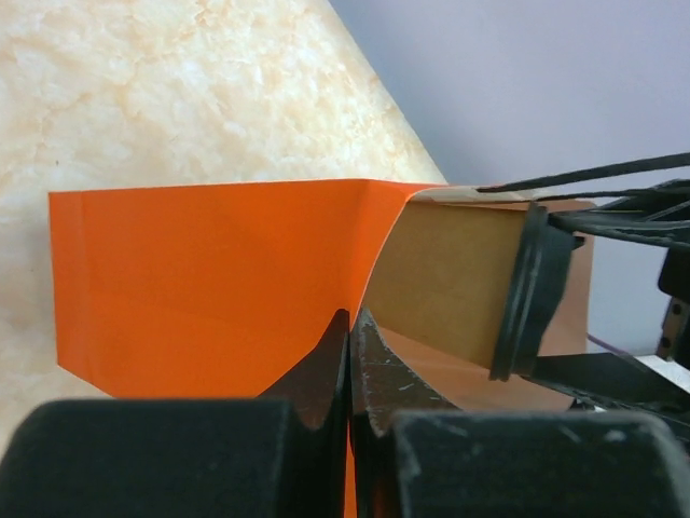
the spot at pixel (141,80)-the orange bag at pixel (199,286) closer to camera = the orange bag at pixel (199,286)
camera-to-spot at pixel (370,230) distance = 142mm
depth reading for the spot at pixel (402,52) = 727mm
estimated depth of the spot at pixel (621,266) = 759mm
